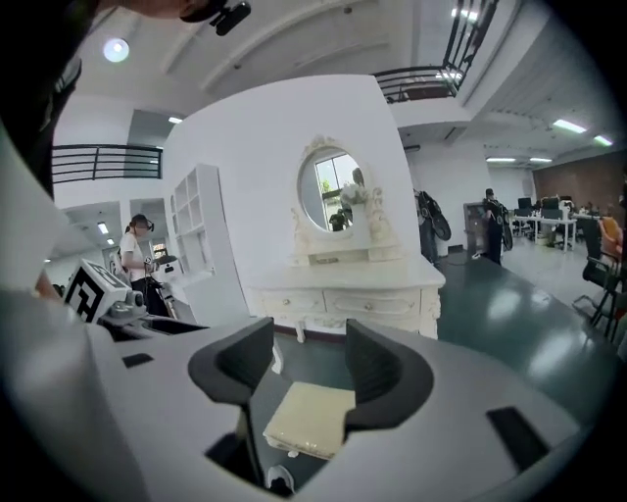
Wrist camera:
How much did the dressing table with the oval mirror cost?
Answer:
I can't tell from a photo.
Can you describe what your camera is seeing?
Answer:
I see my dark gripper jaws in front of an ornate white dressing table with an oval mirror and a cream-topped stool, in a large room with a few people and office desks in the background.
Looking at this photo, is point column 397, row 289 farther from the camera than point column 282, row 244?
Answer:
No.
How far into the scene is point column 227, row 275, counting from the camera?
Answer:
139.8 centimeters.
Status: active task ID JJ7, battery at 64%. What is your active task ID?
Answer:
JJ7
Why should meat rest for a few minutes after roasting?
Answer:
Resting helps the meat hold on to its juices when it is cut.
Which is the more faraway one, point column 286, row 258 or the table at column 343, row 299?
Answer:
Point column 286, row 258.
